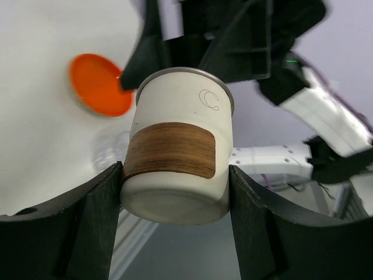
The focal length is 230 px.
1. Let me know the depth of the tan cup near (177, 154). Don't use digits.
One hundred fifteen millimetres
2. Jaw opening for the tan cup near (177, 154)? Don't use digits.
Sixty-three millimetres
3. How long is the tan cup near (177, 154) please? Don't use digits.
Ninety-seven millimetres
